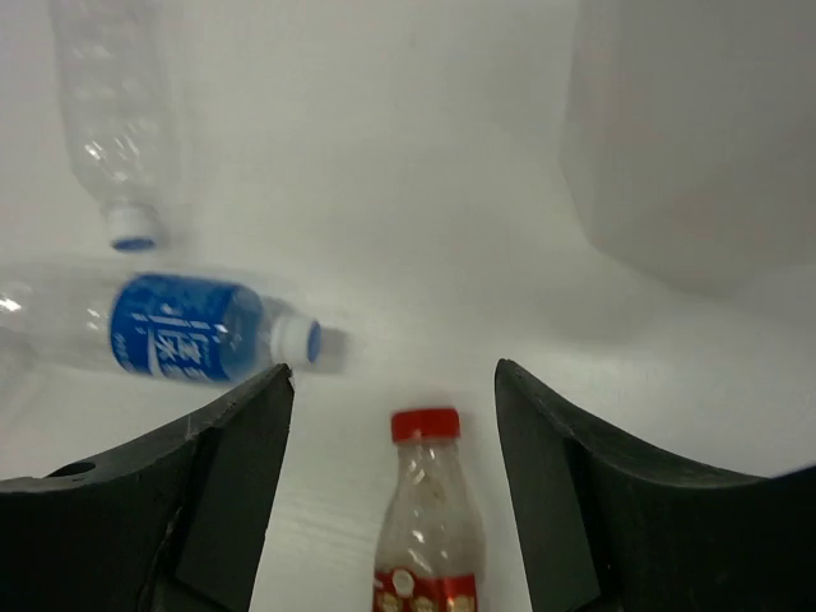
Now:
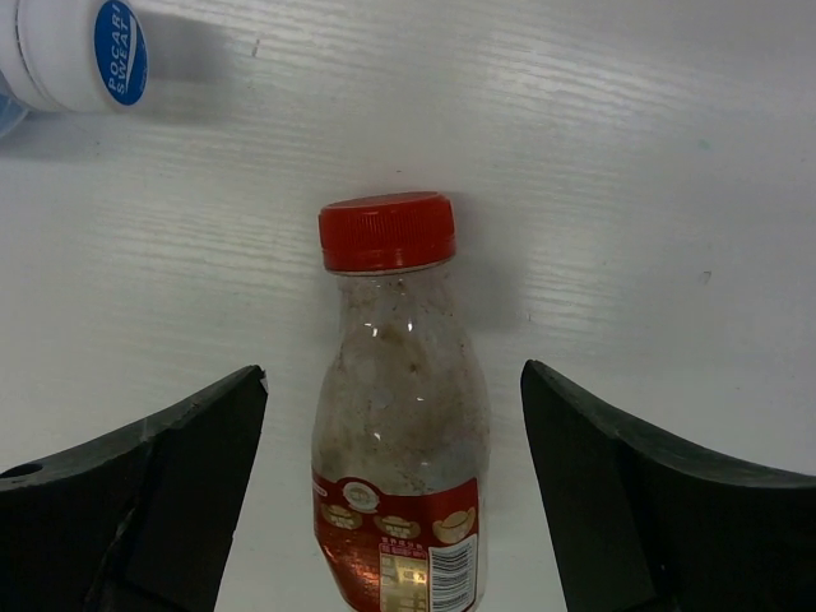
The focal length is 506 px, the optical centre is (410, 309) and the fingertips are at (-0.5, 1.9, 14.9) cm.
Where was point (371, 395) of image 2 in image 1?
[412, 510]
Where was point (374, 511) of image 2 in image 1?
[410, 595]
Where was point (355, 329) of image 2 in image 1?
[405, 474]
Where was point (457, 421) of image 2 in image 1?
[462, 530]
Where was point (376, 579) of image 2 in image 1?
out of view
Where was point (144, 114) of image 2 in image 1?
[314, 369]
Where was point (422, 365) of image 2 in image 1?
[441, 494]
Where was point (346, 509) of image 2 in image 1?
[393, 596]
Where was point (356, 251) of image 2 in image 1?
[407, 430]
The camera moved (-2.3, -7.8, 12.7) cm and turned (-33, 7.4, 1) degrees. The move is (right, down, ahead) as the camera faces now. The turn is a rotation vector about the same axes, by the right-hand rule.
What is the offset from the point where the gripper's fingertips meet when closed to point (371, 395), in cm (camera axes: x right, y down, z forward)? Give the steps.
In image 1: (412, 510)
Lens distortion: small
With the camera's turn undone = (412, 510) rotated by (33, -7.4, -1) degrees = (347, 208)
Parallax in y = 208 - 395 = -187 px
Pixels from centre = 208 - 309 = -101 px
Depth = (focal length · move down - pixels from centre · move ahead) / parallax = (506 · (-7.8) - (-101) · 12.7) / (-187) = (-3946.8 - (-1282.7)) / (-187) = -2664.1 / (-187) = 14.2 cm
Right of the camera = (x - centre x) · depth / focal length = (371 - 410) · 14.2 / 506 = -1.1 cm
Down from the camera = (y - centre y) · depth / focal length = (395 - 309) · 14.2 / 506 = 2.4 cm
From the fingertips = (right, down, depth) - fingertips = (-1.1, 2.4, 14.2) - (-0.5, 1.9, 14.9) = (-0.6, 0.5, -0.7) cm
Between the fingers? yes
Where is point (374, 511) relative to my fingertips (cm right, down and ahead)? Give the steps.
In image 1: (410, 595)
Lens distortion: small
With the camera's turn undone = (410, 595) rotated by (33, -7.4, -1) degrees = (349, 279)
Parallax in y = 279 - 511 = -232 px
Pixels from centre = 279 - 309 = -30 px
Depth = (focal length · move down - pixels from centre · move ahead) / parallax = (506 · (-7.8) - (-30) · 12.7) / (-232) = (-3946.8 - (-381)) / (-232) = -3565.8 / (-232) = 15.4 cm
Right of the camera = (x - centre x) · depth / focal length = (374 - 410) · 15.4 / 506 = -1.1 cm
Down from the camera = (y - centre y) · depth / focal length = (511 - 309) · 15.4 / 506 = 6.1 cm
From the fingertips = (right, down, depth) - fingertips = (-1.1, 6.1, 15.4) - (-0.5, 1.9, 14.9) = (-0.6, 4.2, 0.5) cm
Between the fingers? no
